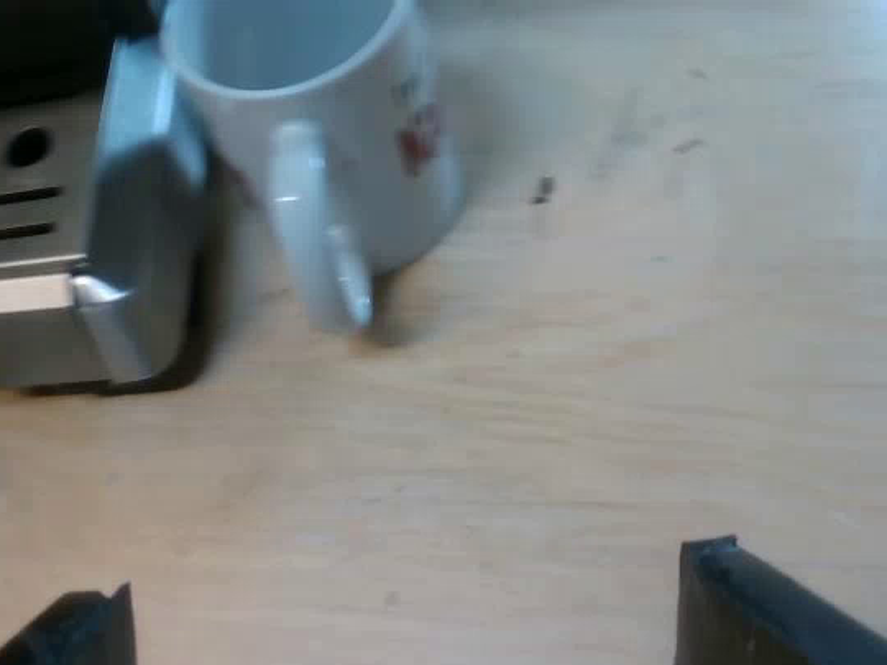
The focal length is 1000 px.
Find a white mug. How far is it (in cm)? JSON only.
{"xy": [312, 91], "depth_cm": 29.5}
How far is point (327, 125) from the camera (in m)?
0.306
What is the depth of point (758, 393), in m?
0.321
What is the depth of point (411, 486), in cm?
33.2
